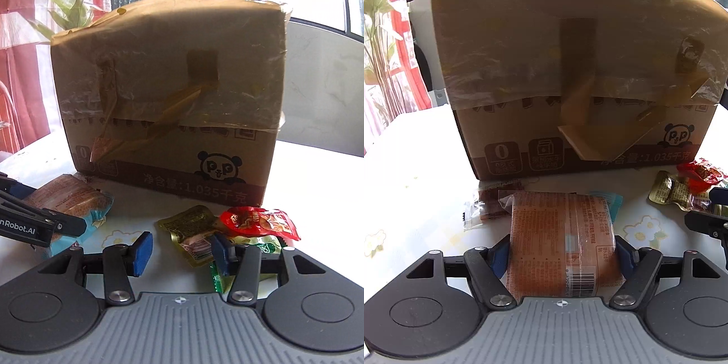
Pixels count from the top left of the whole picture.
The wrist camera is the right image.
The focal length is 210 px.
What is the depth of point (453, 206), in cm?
21.0
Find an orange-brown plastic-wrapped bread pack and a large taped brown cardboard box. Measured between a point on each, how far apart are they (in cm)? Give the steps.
Orange-brown plastic-wrapped bread pack: pixel (564, 238), depth: about 13.2 cm
Large taped brown cardboard box: pixel (584, 92), depth: about 16.0 cm
Difference in the image plane: about 11.2 cm
Depth difference = 16.0 - 13.2 = 2.8 cm
Distance = sqrt(difference in the image plane^2 + depth difference^2) = sqrt(11.2^2 + 2.8^2) = 11.5 cm
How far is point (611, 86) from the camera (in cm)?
16.1
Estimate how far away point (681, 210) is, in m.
0.207
